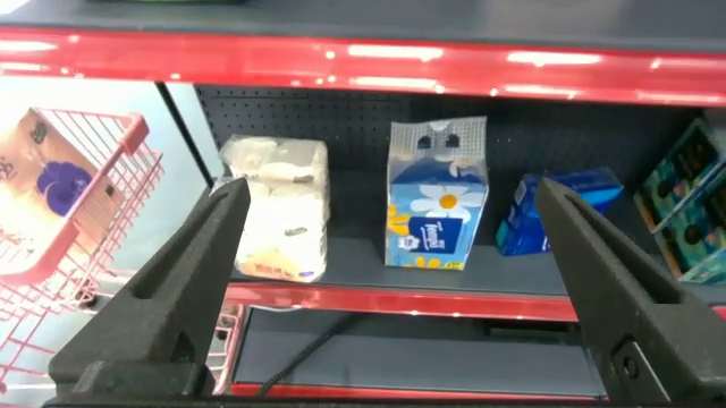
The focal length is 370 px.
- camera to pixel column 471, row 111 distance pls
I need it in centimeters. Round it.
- 69 centimeters.
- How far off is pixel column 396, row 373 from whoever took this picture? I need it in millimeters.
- 912 millimeters.
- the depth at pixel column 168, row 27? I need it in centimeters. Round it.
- 32 centimeters.
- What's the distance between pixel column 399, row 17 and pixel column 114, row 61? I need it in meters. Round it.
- 0.26 meters.
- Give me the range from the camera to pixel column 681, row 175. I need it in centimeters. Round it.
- 63 centimeters.
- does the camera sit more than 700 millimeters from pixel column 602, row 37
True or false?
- False.
